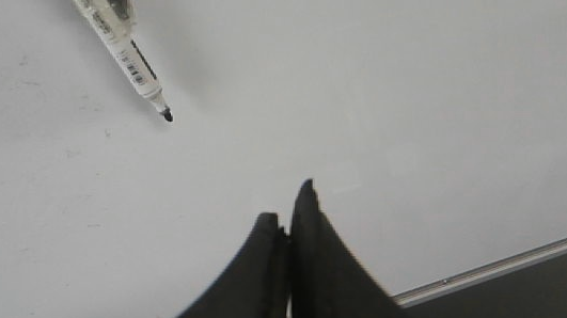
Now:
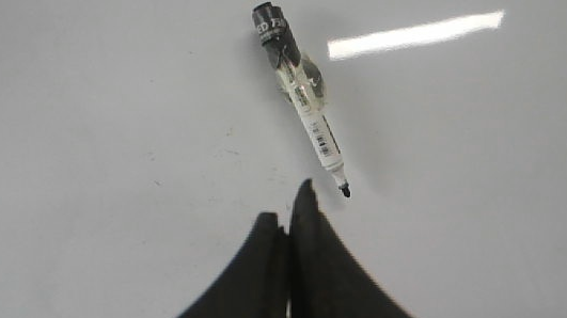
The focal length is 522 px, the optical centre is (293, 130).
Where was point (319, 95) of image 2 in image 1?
[124, 17]
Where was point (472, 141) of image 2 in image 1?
[292, 51]
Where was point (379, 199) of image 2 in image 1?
[204, 116]
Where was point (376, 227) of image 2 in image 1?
[204, 143]
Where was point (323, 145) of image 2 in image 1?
[135, 74]
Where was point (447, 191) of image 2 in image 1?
[271, 102]
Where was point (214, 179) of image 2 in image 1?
[14, 115]
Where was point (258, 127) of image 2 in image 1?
[58, 53]
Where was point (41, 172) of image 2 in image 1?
out of view
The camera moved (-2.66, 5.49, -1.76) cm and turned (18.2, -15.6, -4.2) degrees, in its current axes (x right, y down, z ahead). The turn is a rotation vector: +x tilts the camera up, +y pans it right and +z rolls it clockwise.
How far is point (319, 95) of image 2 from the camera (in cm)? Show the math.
In image 1: (124, 17)
Lens distortion: small
Without the rotation = (124, 17) rotated by (-18.2, 15.6, 4.2) degrees = (276, 181)
Shift in y = 181 − 95 = 86 px
Pixels from centre = 181 − 130 = 51 px
Depth = (focal length × move down − pixels from centre × move ahead) / shift = (522 × 5.49 − 51 × (-1.76)) / 86 = (2865.78 − (-89.76)) / 86 = 2955.54 / 86 = 34.4 cm
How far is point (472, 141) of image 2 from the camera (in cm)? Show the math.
In image 1: (292, 51)
Lens distortion: small
Without the rotation = (292, 51) rotated by (-18.2, 15.6, 4.2) degrees = (439, 225)
Shift in y = 225 − 141 = 84 px
Pixels from centre = 225 − 130 = 95 px
Depth = (focal length × move down − pixels from centre × move ahead) / shift = (522 × 5.49 − 95 × (-1.76)) / 84 = (2865.78 − (-167.2)) / 84 = 3032.98 / 84 = 36.1 cm
